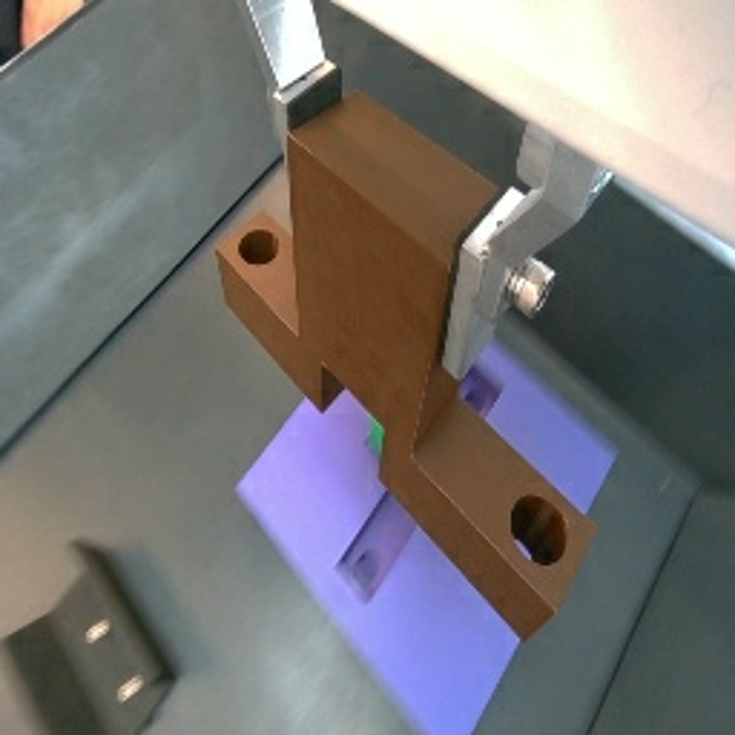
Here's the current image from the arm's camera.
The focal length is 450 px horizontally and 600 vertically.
> Would you say the point at <455, 687> or the point at <199, 633> is farther from the camera? Reply in plain English.
The point at <199, 633>.
> From where the camera sits, does the point at <317, 664> lie nearer than the point at <199, 455>?
Yes
> Estimate, in the real 3D scene, the distance from the point at <317, 664> to the point at <455, 687>. Reply in plain English.
The distance is about 12.2cm.
> Quick one: depth of the point at <345, 604>? Reply in plain English.
I'd estimate 34.8cm.
> At what distance from the camera does the point at <701, 343> appear? Reply in plain English.
36.0cm or so.
